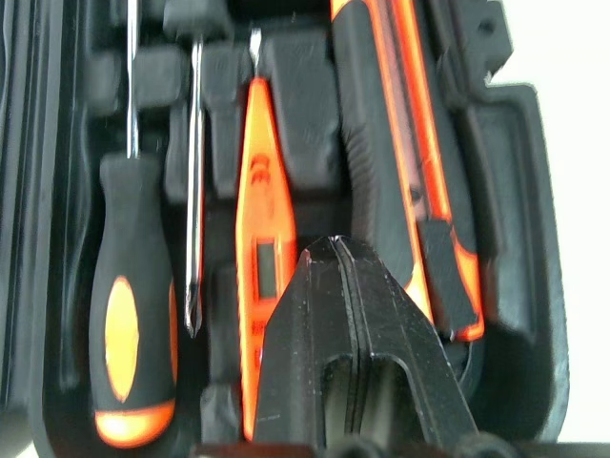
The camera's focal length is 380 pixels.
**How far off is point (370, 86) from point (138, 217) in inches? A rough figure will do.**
About 3 inches

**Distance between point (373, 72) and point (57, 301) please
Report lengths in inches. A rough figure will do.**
About 4 inches

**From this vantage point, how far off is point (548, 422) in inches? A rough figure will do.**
About 3 inches

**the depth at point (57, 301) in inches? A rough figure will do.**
About 4 inches

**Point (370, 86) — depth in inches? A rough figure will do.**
About 4 inches

